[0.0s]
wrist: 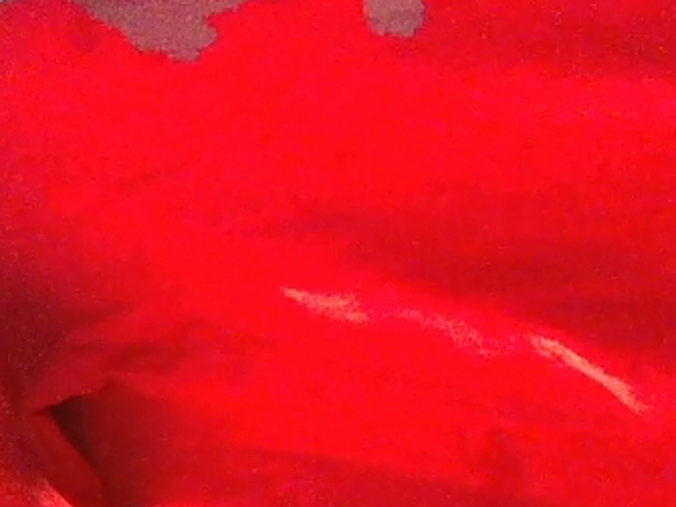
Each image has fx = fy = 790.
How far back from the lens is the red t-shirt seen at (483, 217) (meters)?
0.199

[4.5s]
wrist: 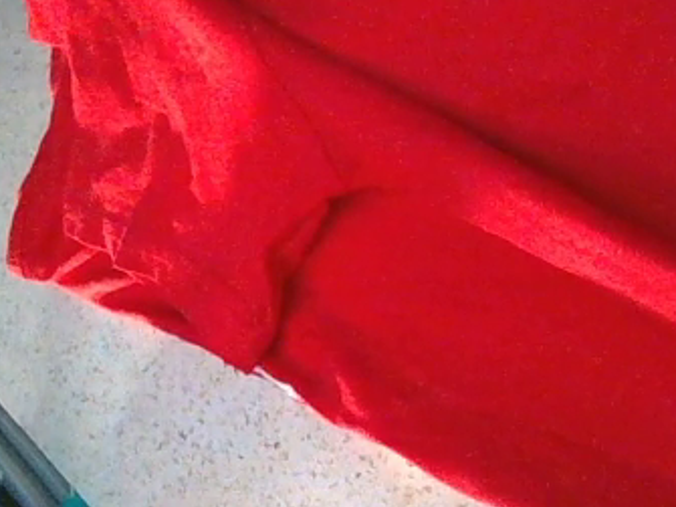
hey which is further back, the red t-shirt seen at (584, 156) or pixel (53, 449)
pixel (53, 449)

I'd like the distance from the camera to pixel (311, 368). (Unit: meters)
0.285

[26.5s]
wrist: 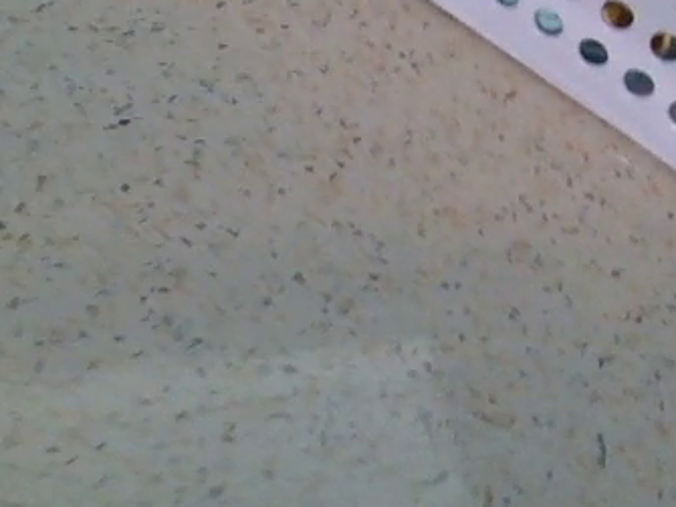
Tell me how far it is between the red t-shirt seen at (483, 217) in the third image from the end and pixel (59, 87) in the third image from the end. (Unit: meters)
0.145

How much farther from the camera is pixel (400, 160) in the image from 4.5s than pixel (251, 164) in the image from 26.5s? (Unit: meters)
0.037

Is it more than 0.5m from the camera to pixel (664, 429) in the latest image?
no

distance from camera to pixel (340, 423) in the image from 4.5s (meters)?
0.274

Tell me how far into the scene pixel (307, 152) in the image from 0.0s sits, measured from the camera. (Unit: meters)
0.219

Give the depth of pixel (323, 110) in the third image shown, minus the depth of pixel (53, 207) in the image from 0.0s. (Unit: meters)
-0.045

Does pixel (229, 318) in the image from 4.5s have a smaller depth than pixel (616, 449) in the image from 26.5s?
no

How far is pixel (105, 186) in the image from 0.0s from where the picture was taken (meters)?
0.257

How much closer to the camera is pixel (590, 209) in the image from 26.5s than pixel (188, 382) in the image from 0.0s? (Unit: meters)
0.035

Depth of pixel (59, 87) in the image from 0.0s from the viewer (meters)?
0.255

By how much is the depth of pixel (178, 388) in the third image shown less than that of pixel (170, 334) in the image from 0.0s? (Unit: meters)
0.072

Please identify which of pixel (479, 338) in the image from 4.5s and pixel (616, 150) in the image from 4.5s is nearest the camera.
pixel (616, 150) in the image from 4.5s

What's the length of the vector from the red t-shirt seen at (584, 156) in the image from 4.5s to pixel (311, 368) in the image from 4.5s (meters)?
0.125

